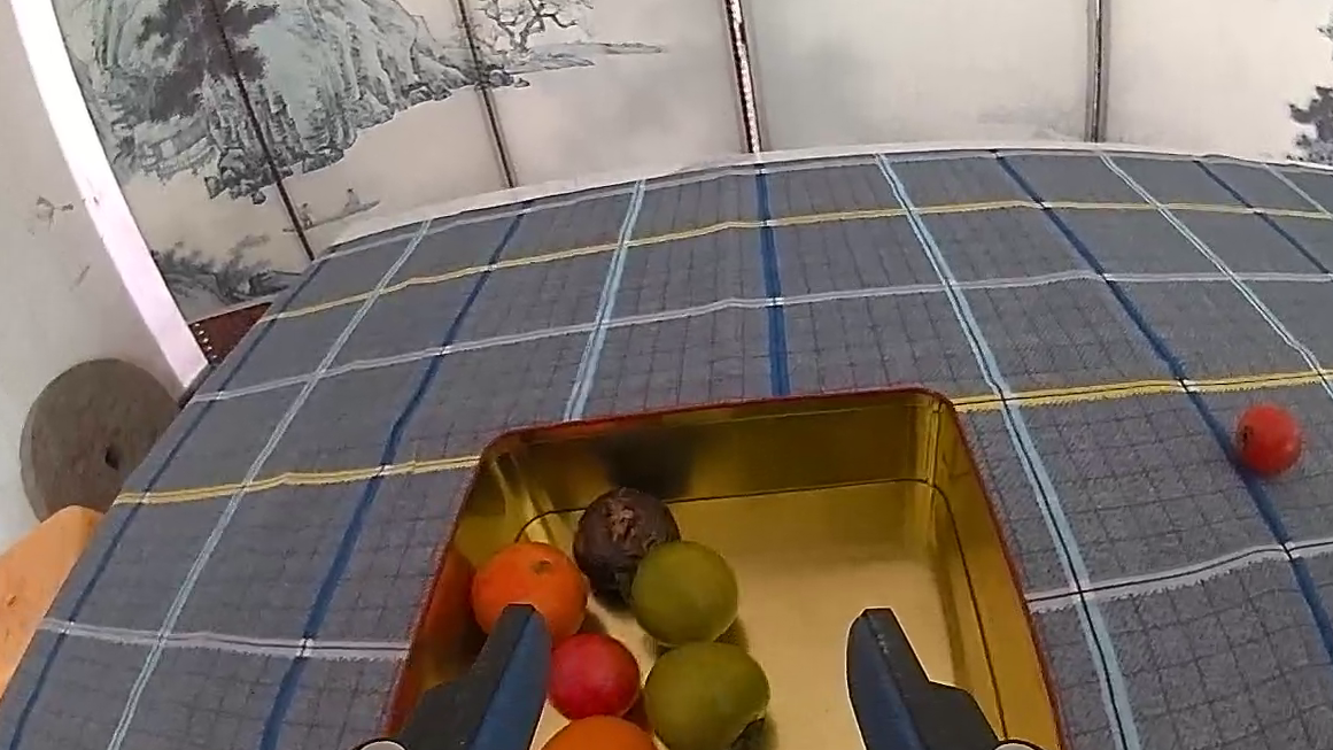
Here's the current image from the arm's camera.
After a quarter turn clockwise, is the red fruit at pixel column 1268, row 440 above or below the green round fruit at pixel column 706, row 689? below
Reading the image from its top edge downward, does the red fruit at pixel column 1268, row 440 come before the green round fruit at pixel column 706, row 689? yes
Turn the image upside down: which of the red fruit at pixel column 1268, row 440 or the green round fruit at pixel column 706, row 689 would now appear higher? the green round fruit
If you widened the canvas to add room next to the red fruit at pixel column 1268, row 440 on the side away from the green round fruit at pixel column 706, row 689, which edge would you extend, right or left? right
